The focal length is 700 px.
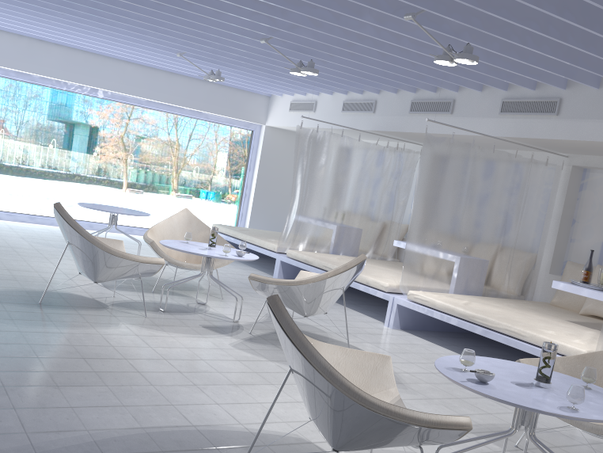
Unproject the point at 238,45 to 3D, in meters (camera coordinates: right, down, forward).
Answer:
(-0.66, -1.88, 7.41)

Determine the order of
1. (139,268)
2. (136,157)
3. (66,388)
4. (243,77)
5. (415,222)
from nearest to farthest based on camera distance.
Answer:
(66,388)
(139,268)
(415,222)
(243,77)
(136,157)

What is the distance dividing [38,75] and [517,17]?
7.00 metres

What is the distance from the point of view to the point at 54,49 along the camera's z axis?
9.47 meters

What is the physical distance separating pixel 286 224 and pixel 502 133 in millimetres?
2786

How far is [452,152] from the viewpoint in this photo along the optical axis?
6.73 m

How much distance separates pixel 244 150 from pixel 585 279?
8122mm

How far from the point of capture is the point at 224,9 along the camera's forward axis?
5.79 meters

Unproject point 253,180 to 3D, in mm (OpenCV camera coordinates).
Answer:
(-776, -747, 11410)

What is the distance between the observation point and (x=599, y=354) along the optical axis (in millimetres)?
3929

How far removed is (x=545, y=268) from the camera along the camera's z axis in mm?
7640

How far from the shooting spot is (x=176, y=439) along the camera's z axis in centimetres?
304

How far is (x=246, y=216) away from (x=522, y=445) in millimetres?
8066

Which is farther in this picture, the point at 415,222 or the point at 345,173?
the point at 345,173

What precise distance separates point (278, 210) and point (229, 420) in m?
8.32

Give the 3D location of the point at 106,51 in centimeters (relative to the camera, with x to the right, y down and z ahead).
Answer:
(-260, -232, 946)

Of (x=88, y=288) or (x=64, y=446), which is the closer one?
(x=64, y=446)

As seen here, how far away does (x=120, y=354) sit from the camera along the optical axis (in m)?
4.20

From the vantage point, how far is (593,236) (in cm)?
742

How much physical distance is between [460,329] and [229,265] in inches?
127

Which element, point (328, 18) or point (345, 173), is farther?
point (345, 173)

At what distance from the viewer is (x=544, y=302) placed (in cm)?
742

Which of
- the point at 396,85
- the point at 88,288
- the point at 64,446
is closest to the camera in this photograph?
the point at 64,446
